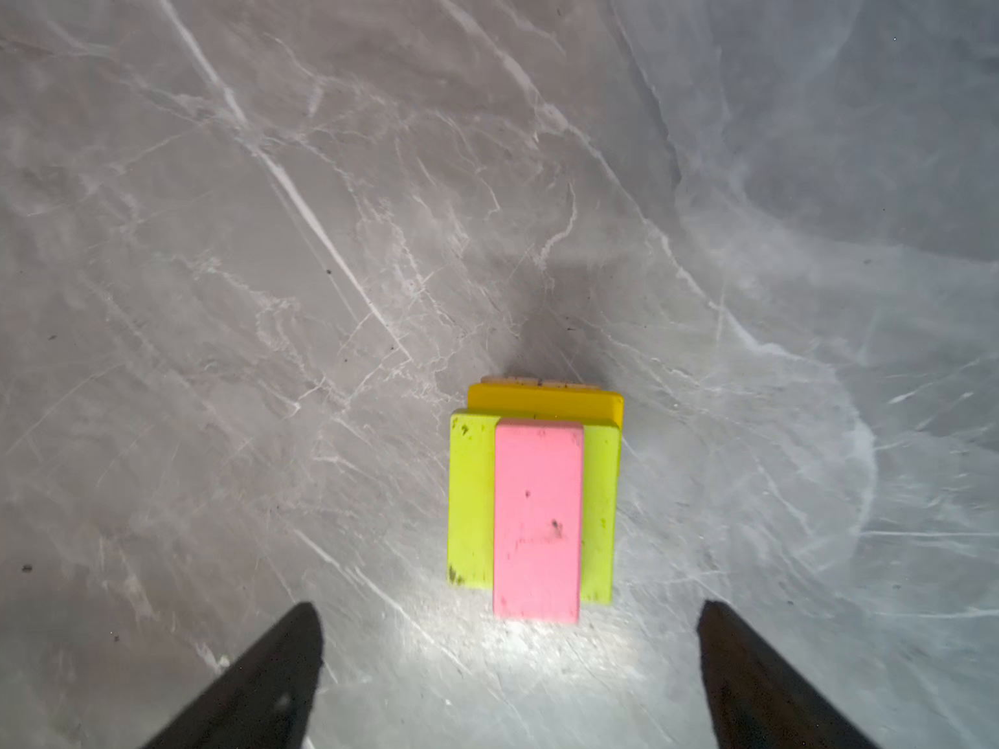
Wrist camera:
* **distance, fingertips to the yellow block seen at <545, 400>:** 8.5 cm
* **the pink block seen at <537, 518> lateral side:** right
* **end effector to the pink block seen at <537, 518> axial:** 4.3 cm
